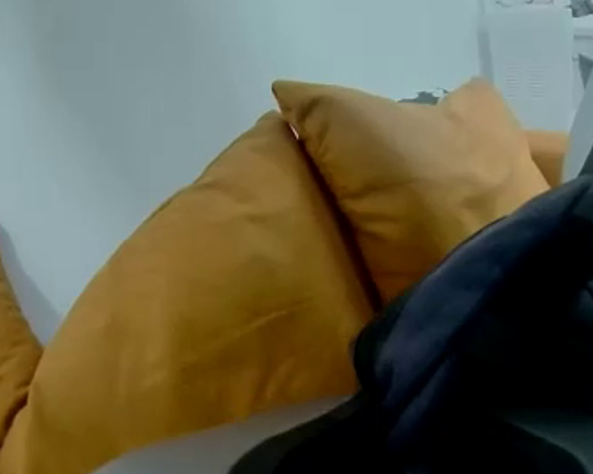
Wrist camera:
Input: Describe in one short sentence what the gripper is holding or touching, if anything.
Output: No gripper is clearly visible, so I can't tell whether it is holding or touching anything.
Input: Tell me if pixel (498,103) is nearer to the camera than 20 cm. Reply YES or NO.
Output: NO
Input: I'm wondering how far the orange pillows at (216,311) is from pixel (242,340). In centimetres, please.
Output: 2.3
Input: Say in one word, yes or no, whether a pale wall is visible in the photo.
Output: Yes
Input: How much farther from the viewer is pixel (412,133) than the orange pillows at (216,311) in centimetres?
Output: 4.6
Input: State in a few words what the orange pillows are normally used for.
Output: Resting or leaning on
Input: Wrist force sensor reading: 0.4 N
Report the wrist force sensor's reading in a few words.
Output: 0.4 N
